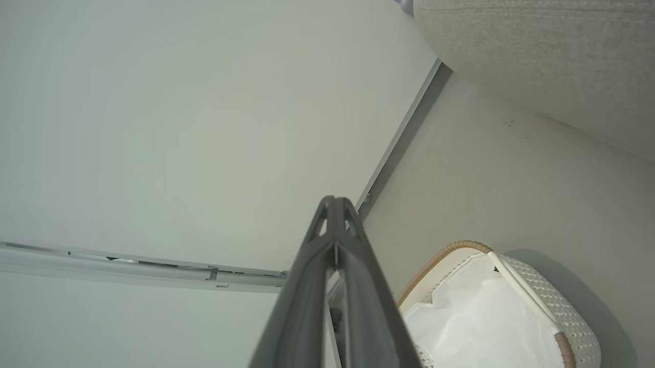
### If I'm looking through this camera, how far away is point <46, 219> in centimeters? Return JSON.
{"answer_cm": 68.7}

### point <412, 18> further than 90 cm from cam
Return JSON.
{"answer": false}

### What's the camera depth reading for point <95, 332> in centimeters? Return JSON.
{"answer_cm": 58.2}

